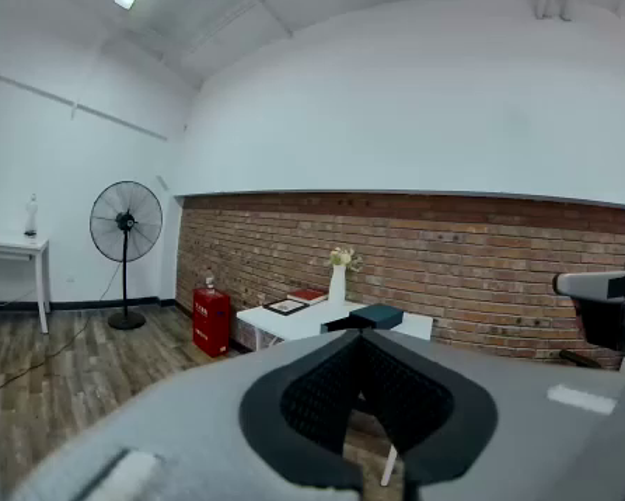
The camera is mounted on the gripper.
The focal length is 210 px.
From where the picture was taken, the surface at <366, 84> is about 1.09 m away.
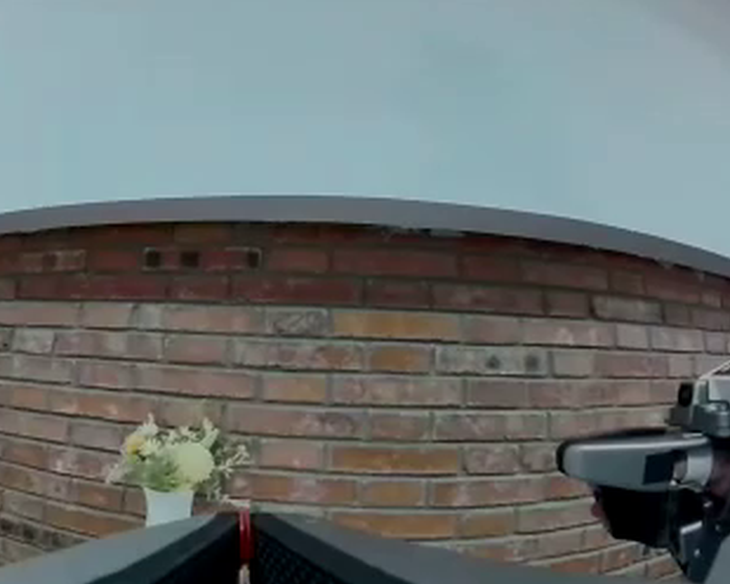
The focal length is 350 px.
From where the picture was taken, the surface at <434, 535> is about 0.57 m away.
